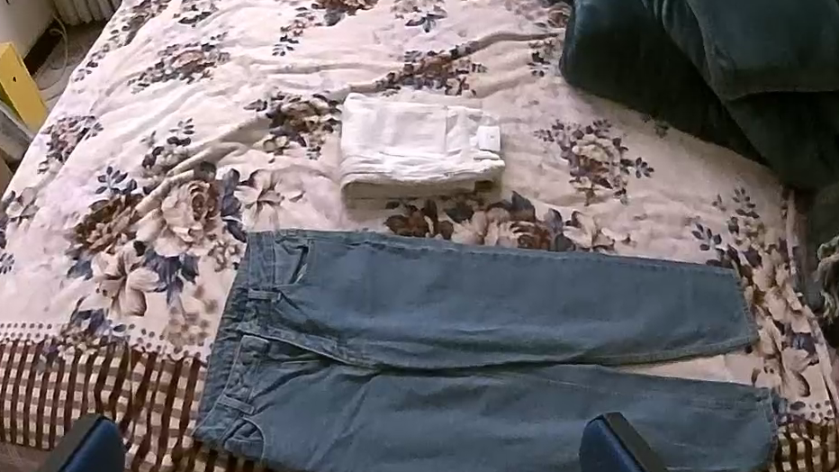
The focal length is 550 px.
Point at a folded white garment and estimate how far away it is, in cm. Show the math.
Position in the image: (419, 147)
Endpoints: (340, 149), (500, 149)
Apparent size = 500 − 340 = 160 px
Physical size ≈ 28.1 cm
Depth = focal length × physical size ÷ apparent size = 550 × 28.1 ÷ 160 = 96.6 cm
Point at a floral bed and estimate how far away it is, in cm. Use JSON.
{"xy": [257, 21], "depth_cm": 125.2}
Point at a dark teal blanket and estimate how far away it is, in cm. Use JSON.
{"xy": [717, 12], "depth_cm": 81.6}
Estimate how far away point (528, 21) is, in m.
1.193
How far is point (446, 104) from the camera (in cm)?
103.6
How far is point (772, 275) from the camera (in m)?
0.795
